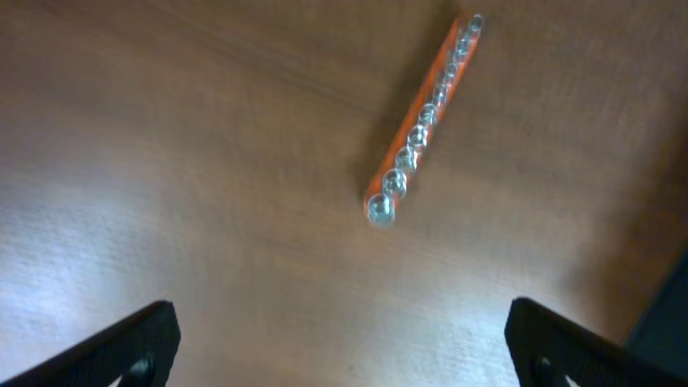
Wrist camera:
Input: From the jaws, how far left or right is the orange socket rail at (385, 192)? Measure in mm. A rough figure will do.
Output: right: 23 millimetres
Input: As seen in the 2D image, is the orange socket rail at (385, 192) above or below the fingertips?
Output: above
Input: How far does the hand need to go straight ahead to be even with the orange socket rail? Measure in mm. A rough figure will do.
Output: 109 millimetres
